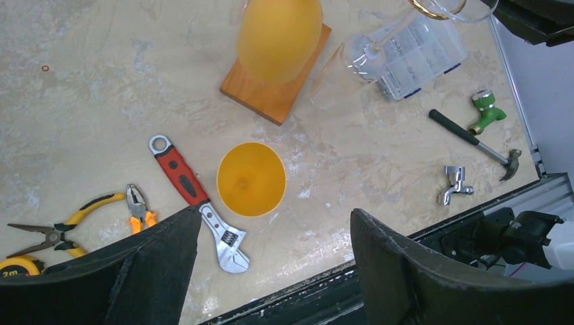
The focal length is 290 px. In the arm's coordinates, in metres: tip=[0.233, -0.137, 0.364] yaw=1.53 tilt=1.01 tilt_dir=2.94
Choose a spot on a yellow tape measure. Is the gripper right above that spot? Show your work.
Yellow tape measure: pixel (20, 265)
Where the gripper would land: (241, 210)
Offset right in the picture ~ -0.277 m
Offset up in the picture ~ -0.074 m
Picture right, in the arm's axes = (cos(yaw), sin(yaw)) = (cos(1.53), sin(1.53)) = (0.041, 0.999)
Picture up, in the arm's axes = (-sin(yaw), cos(yaw)) = (-0.999, 0.041)
Move = offset right * picture right + offset up * picture up = -0.277 * (0.041, 0.999) + (-0.074) * (-0.999, 0.041) = (0.063, -0.280) m
New position = tip + move = (0.233, -0.137) + (0.063, -0.280) = (0.296, -0.417) m
Distance to move = sqrt(0.063**2 + (-0.280)**2) = 0.287 m
Lined up (within 0.02 m)? 0.287 >= 0.02, so no
